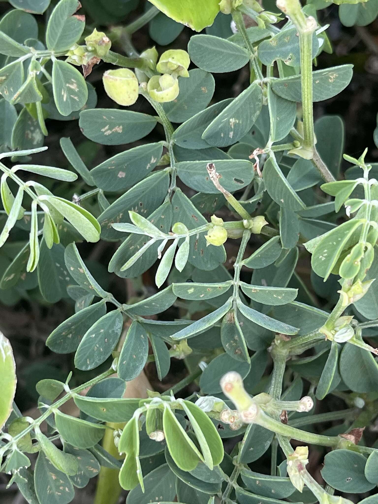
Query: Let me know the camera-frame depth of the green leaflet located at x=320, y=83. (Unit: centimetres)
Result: 22.7 centimetres.
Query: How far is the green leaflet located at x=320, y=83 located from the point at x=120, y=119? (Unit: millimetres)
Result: 64 millimetres.
